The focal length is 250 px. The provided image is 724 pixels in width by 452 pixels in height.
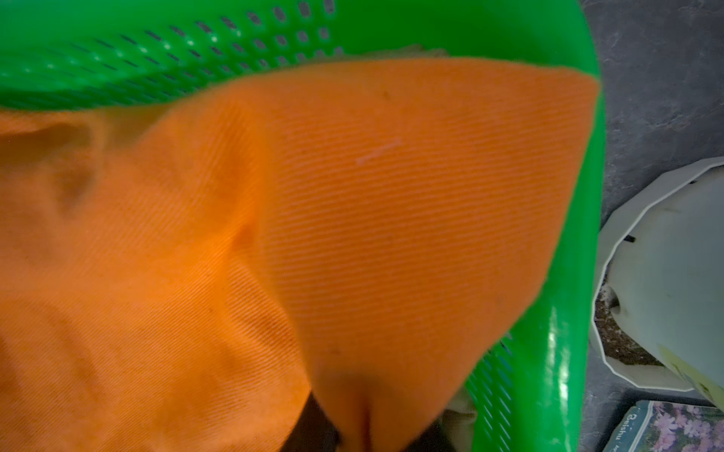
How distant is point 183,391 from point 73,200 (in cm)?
9.7

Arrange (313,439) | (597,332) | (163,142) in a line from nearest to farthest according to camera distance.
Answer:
(313,439), (163,142), (597,332)

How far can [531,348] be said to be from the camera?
0.097 metres

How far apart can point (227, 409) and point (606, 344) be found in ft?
0.874

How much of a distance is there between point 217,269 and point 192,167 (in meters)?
0.044

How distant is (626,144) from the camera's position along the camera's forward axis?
159mm

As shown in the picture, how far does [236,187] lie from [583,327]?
126mm

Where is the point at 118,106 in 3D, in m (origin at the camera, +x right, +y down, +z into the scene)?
(-0.117, -0.053, 0.122)

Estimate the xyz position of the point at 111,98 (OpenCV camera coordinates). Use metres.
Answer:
(-0.119, -0.056, 0.121)

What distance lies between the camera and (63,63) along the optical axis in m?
0.103

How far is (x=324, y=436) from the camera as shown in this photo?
6.2 centimetres

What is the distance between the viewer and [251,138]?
0.252 feet

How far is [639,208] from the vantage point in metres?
0.160

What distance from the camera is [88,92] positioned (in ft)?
0.382

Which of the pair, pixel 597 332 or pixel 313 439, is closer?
pixel 313 439

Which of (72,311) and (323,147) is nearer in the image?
(323,147)

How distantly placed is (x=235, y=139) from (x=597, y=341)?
0.262 metres

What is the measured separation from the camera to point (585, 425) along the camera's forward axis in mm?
226

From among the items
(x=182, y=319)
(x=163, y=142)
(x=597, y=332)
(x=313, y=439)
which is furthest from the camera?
(x=597, y=332)

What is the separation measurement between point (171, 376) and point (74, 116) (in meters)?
0.125

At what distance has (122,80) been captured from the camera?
0.113m

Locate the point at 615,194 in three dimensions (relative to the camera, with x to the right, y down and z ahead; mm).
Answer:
(169, -18, 168)

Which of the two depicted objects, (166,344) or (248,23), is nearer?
(248,23)
